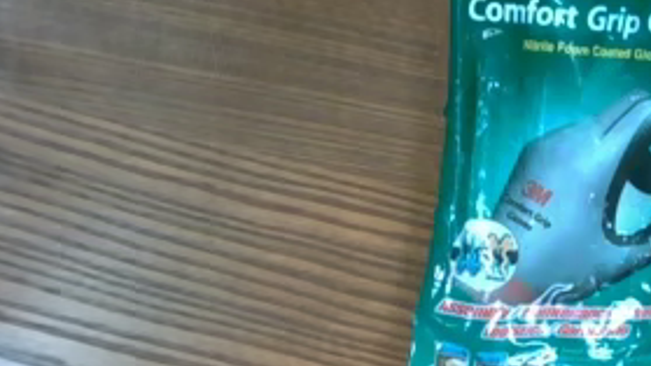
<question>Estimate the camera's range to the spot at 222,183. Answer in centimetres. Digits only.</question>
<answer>32.5</answer>
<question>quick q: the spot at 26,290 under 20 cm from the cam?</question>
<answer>no</answer>
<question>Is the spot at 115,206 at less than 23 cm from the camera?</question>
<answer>no</answer>
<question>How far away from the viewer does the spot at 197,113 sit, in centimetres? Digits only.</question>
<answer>31.6</answer>
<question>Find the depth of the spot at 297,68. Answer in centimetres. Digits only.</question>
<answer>31.2</answer>
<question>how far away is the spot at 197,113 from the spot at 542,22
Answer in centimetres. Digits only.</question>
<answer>14.3</answer>
